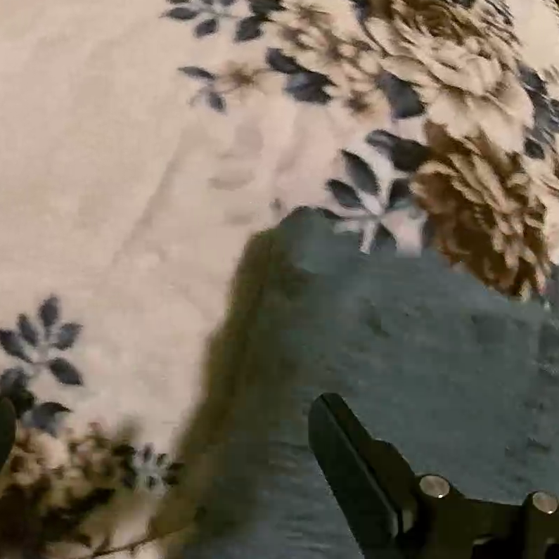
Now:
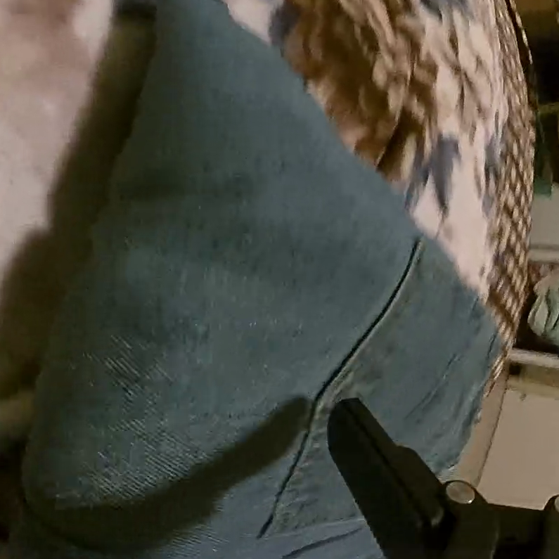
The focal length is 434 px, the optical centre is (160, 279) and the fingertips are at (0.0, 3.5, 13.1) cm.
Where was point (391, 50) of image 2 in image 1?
[505, 215]
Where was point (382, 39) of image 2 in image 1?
[497, 209]
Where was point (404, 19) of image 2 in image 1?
[514, 179]
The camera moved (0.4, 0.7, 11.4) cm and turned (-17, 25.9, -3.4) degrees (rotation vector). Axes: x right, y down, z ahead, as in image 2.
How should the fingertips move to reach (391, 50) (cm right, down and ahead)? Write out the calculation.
Match in image 1: (505, 215)
Lens distortion: too large to triangulate
Depth by eye ≈ 18.6 cm
Right of the camera ≈ 12.4 cm
Down from the camera ≈ -12.3 cm
Offset = (right, down, depth) − fingertips = (12.4, -12.3, 18.6) − (0.0, 3.5, 13.1) = (12.4, -15.8, 5.5) cm
Is that point where the fingertips would close? no
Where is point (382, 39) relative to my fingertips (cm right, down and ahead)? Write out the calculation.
Match in image 1: (497, 209)
Lens distortion: too large to triangulate
Depth by eye ≈ 18.2 cm
Right of the camera ≈ 11.7 cm
Down from the camera ≈ -12.8 cm
Offset = (right, down, depth) − fingertips = (11.7, -12.8, 18.2) − (0.0, 3.5, 13.1) = (11.7, -16.3, 5.1) cm
Is that point where the fingertips would close? no
